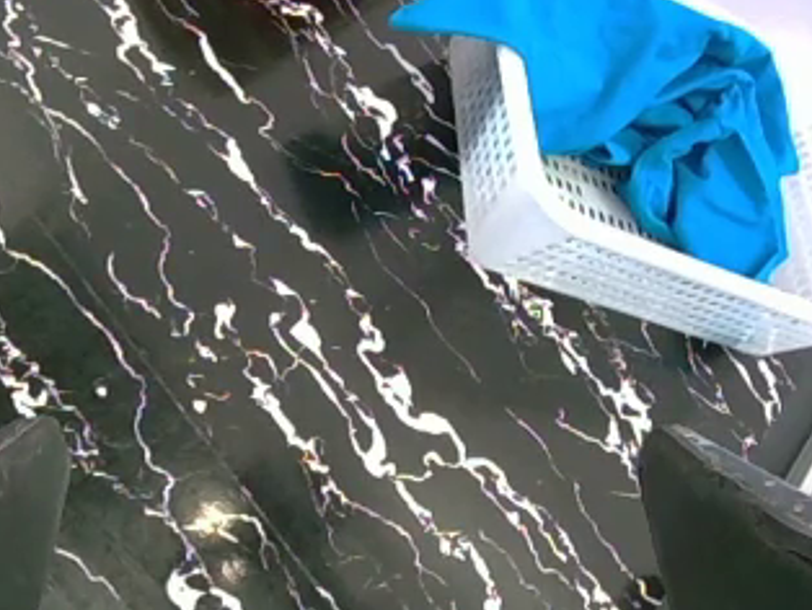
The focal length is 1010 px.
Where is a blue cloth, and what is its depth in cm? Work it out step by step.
Pixel: (652, 89)
Endpoints: (575, 153), (689, 9)
Apparent size = sqrt((689 - 575)^2 + (153 - 9)^2) = 184 px
True size ≈ 11.8 cm
Depth = focal length * true size / apparent size = 1010 * 11.8 / 184 = 64.8 cm
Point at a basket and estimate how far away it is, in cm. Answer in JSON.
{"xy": [549, 218], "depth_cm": 53.4}
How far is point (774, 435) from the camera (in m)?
0.736
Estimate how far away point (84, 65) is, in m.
0.546
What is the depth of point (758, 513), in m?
0.112
